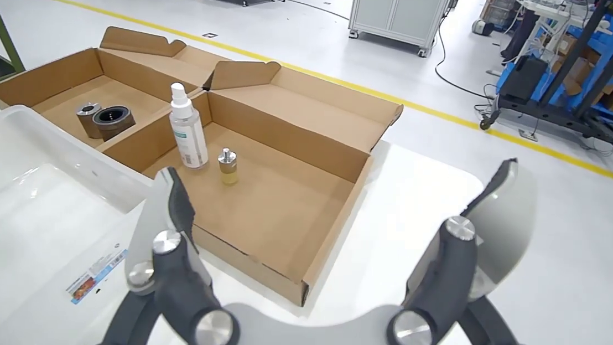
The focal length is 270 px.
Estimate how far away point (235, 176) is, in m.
0.406
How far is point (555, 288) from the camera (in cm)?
92.7
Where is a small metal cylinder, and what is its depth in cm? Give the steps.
Location: (87, 118)
Opposite edges: (88, 103), (89, 137)
Span in pixels = √((89 − 88)² + (137 − 103)²) = 34 px
Actual span ≈ 5.7 cm
Depth = focal length × actual span / span in pixels = 270 × 5.7 / 34 = 45.3 cm
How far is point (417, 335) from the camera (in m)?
0.055
